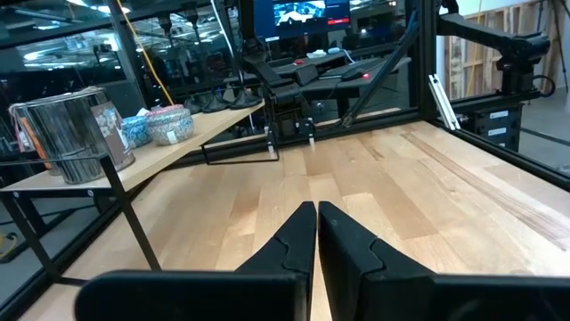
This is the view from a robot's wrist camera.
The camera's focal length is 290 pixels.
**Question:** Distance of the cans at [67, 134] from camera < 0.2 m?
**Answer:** nope

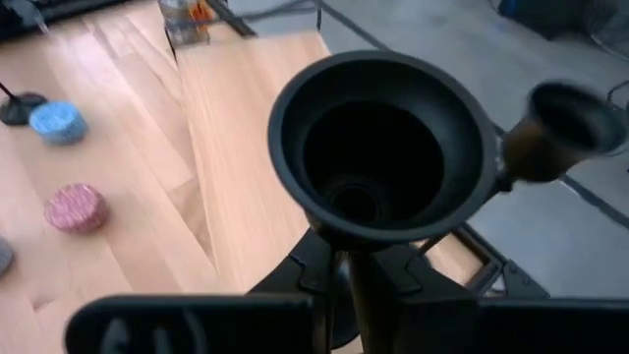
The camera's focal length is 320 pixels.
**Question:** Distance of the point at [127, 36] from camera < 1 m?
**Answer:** yep

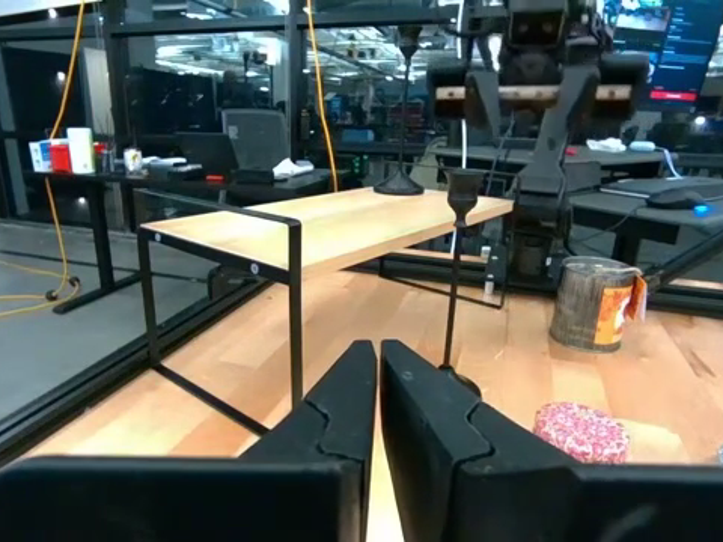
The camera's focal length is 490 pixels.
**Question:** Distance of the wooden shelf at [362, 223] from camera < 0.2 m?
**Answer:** nope

